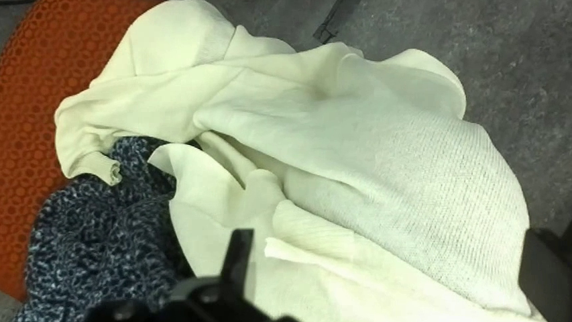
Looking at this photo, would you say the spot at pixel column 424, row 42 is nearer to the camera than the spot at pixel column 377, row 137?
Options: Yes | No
No
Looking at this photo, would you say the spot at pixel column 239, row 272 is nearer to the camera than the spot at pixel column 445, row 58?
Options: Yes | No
Yes
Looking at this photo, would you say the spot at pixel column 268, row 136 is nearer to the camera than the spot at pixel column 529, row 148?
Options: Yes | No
Yes
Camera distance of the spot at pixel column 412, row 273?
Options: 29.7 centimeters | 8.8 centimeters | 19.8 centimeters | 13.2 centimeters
29.7 centimeters
